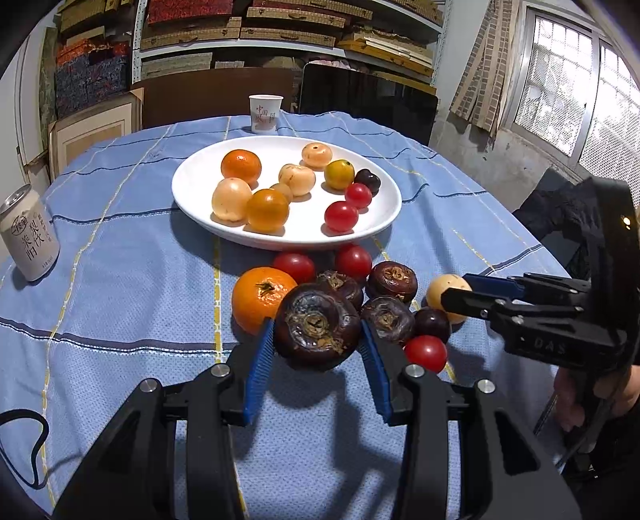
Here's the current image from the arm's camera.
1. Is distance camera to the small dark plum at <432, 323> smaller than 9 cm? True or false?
False
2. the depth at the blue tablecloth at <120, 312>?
Roughly 14.1 cm.
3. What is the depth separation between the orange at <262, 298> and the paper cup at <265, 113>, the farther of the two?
That's about 29.4 cm.
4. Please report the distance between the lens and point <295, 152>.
About 34.6 cm from the camera.
